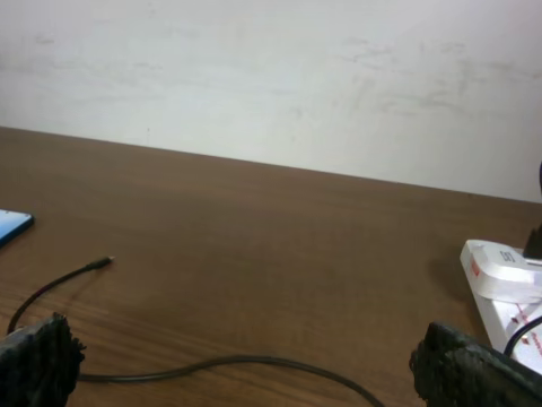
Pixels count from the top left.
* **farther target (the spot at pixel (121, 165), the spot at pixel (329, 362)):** spot at pixel (121, 165)
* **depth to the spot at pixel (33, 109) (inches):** 26.6
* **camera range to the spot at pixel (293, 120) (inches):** 23.4
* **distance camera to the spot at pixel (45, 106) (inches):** 26.3
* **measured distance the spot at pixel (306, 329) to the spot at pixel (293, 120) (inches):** 14.4
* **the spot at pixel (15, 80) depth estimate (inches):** 25.7
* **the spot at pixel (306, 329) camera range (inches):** 12.7
